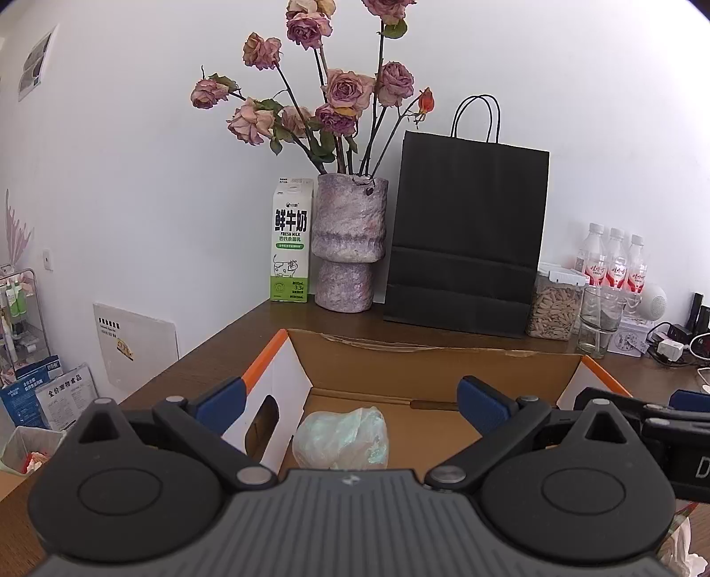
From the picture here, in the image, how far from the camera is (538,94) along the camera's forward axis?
1.663 feet

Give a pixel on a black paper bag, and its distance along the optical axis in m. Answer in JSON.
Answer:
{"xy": [466, 240], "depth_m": 0.521}

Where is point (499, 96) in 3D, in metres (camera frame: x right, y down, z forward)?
(0.296, -0.401, 0.530)

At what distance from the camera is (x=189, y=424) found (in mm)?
77

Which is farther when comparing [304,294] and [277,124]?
[304,294]

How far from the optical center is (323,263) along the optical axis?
0.60 meters

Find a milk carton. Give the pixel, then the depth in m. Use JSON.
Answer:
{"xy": [290, 242], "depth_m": 0.600}

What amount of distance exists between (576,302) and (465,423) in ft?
1.22

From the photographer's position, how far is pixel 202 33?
0.60 metres

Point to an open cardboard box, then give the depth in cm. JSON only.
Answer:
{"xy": [426, 369], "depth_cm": 32.1}

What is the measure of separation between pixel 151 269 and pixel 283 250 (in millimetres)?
483

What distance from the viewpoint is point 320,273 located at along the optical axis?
0.61 m

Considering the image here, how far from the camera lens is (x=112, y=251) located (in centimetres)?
83.4

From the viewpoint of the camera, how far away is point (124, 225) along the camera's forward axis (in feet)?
2.62

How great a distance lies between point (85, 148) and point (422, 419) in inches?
49.15

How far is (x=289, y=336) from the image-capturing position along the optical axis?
1.060 feet

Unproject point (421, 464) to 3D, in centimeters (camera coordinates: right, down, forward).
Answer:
(5.8, 14.0, 24.9)

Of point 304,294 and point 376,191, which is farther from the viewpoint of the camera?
point 304,294

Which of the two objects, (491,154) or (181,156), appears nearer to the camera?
(491,154)

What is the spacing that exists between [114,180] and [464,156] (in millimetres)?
953
